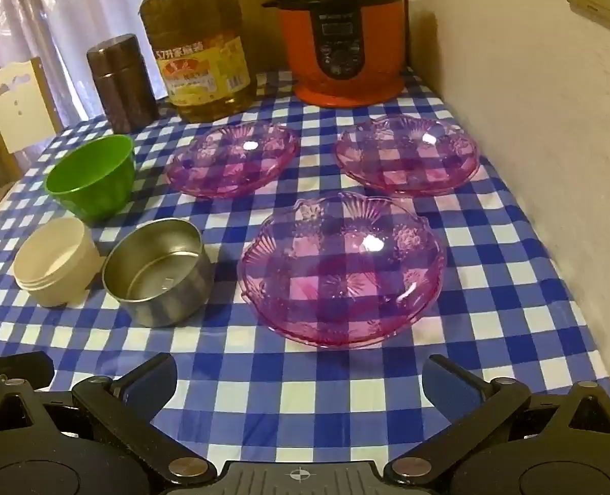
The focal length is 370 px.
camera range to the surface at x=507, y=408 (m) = 0.07
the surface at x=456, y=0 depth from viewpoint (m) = 0.46
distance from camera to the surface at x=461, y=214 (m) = 0.41
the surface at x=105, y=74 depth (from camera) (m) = 0.62
